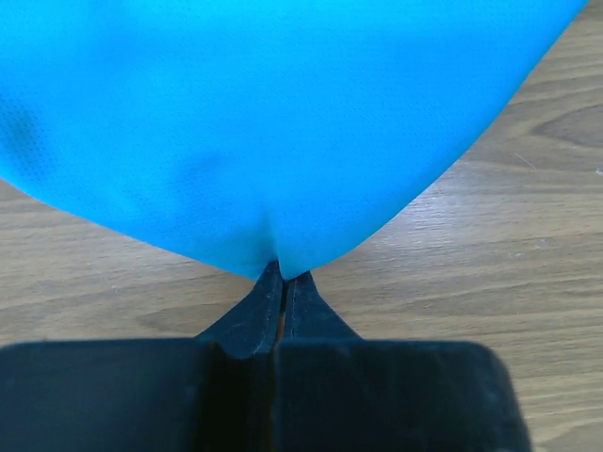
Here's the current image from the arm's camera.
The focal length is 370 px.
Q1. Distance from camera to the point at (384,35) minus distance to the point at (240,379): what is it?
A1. 7.5 cm

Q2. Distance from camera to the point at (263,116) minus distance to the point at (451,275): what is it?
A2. -3.0 cm

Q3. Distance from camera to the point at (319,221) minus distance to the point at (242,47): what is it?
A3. 2.1 cm

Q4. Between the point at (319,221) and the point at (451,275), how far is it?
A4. 6.5 cm

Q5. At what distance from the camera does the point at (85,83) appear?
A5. 12.3 cm

